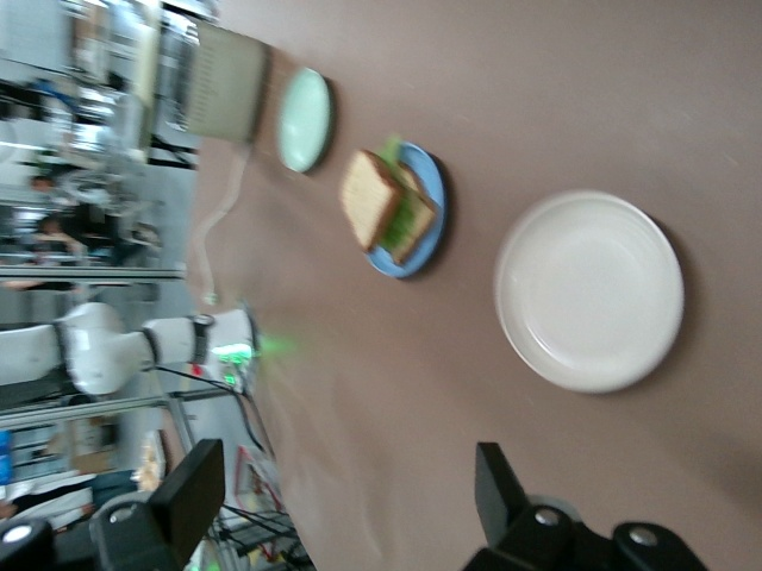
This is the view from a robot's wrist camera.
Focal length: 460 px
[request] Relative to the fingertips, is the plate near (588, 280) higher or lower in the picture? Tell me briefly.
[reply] The plate near (588, 280) is higher in the picture.
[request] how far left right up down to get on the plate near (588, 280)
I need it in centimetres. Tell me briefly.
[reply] Translate 23.0 cm right and 3.0 cm up.
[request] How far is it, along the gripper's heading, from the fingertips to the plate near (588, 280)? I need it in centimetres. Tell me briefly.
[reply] Approx. 32.4 cm.
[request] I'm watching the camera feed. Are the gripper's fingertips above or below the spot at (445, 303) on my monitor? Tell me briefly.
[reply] The gripper's fingertips appear below the spot at (445, 303) in the image.
